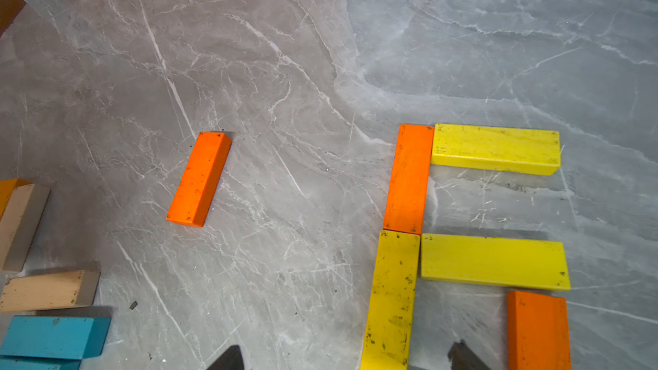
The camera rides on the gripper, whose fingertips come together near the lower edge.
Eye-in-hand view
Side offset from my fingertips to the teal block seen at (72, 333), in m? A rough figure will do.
left: 0.23 meters

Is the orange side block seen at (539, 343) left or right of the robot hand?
right

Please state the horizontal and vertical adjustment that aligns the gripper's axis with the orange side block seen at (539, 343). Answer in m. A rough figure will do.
right: 0.11 meters, down: 0.04 meters

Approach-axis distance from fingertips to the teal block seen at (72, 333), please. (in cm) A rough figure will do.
8 centimeters

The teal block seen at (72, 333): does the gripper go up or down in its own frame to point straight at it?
down

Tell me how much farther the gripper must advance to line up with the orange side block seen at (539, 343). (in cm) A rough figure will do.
4 centimeters

